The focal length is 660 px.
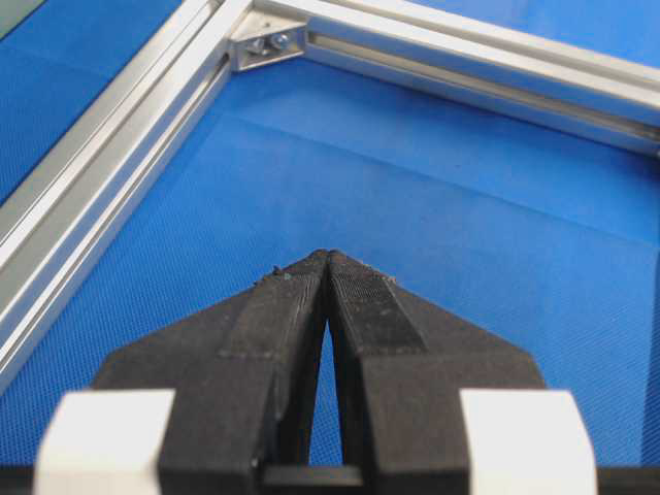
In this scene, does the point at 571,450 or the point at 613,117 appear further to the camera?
the point at 613,117

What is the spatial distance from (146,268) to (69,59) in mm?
137

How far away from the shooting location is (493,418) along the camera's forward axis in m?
0.066

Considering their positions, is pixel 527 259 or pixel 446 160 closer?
pixel 527 259

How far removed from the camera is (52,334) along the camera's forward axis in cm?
23.5

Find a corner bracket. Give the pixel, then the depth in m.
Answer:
(270,42), 0.322 m

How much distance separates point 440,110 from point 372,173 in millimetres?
56

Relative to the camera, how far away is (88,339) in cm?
23.5

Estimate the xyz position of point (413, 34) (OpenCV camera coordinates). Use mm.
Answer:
(43, -96, 301)

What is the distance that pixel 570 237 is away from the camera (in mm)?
277

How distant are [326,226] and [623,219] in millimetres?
130

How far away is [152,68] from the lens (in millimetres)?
295

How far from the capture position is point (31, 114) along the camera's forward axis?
301 mm

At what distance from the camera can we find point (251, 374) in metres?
0.072

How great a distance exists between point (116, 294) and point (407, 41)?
0.170 m

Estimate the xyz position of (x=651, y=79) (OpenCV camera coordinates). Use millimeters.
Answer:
(147, -72, 288)

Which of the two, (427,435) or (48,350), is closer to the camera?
(427,435)

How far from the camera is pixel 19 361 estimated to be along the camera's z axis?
8.78 inches
